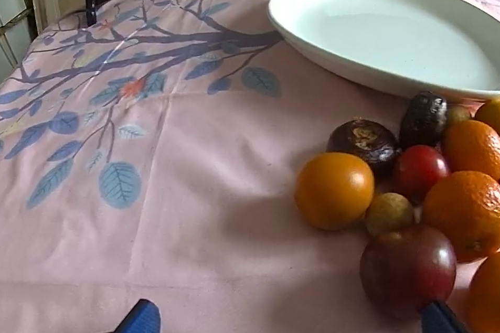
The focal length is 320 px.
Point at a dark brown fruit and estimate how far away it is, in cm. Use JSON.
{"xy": [360, 137], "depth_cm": 16.7}
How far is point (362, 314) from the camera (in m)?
0.132
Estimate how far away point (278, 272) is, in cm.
14.6
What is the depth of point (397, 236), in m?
0.121
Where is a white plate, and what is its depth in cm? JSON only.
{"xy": [392, 35], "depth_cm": 26.7}
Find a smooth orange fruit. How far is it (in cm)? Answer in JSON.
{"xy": [334, 187], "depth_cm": 14.0}
